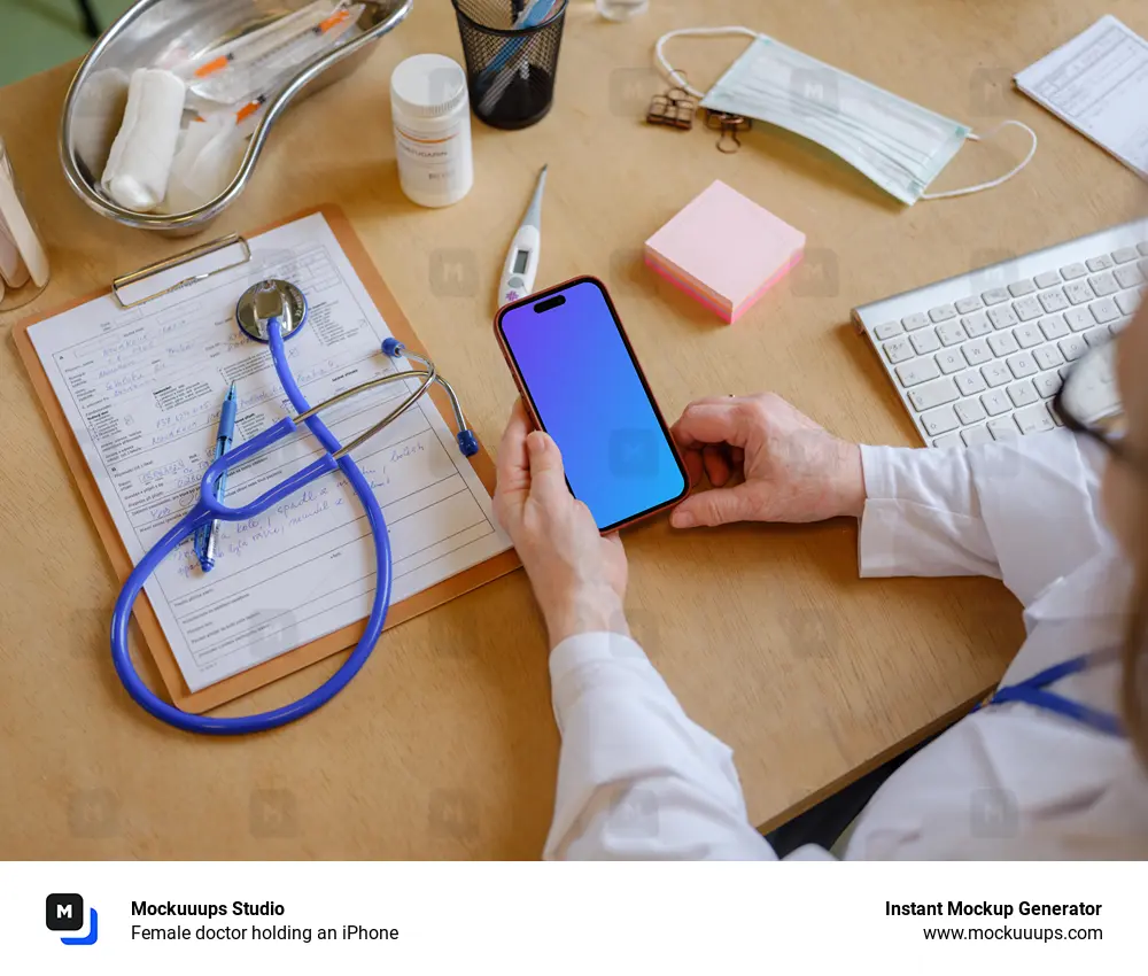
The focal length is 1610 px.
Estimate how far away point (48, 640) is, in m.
1.05
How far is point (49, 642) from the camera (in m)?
1.05
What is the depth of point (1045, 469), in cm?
107.2
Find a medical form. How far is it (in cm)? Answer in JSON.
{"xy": [315, 527], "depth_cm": 107.9}
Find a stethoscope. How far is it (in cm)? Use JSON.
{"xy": [277, 327], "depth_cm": 113.6}
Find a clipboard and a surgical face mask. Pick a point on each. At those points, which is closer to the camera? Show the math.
Clipboard: at (118, 545), depth ~ 107.3 cm
Surgical face mask: at (837, 114), depth ~ 124.8 cm
Depths: 107.3 < 124.8
Closer: clipboard
